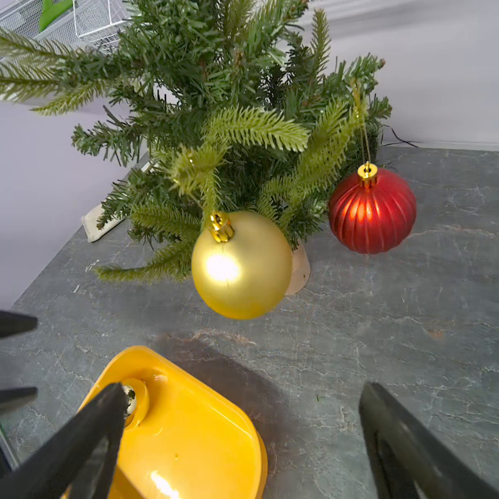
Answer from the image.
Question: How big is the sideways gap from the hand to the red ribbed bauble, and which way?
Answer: 8.2 centimeters to the right.

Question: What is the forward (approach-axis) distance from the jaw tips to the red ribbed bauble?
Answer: 10.6 centimeters.

